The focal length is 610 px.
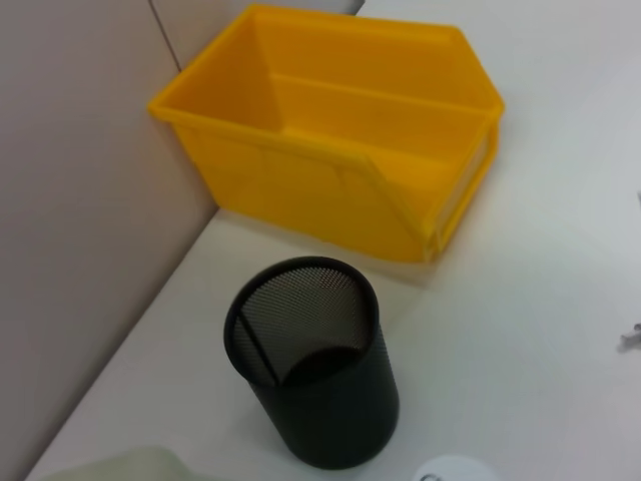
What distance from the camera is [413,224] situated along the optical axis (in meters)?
0.389

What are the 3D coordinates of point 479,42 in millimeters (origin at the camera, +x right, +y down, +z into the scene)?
(166, -202, 619)

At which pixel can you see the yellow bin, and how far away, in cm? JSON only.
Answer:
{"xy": [331, 191], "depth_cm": 41.6}

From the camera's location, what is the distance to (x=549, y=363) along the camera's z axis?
38.5 cm

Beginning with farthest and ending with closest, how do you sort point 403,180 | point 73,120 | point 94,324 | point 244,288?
point 403,180
point 94,324
point 73,120
point 244,288

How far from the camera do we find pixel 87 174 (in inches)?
16.24

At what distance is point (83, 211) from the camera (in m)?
0.416

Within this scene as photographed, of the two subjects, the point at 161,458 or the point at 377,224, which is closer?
the point at 161,458

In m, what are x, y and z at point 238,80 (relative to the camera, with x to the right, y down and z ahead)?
(-0.063, -0.135, 0.510)

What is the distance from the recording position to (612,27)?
58.7 cm

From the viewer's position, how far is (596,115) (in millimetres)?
516

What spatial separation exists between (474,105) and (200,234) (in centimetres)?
24.7

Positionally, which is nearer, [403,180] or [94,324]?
[94,324]

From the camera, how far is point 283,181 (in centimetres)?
43.8

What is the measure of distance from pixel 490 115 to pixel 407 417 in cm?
22.6

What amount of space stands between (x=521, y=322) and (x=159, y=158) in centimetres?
28.8

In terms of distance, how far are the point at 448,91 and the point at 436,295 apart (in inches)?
6.08

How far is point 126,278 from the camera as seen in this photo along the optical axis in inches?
18.30

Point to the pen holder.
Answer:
[315,376]
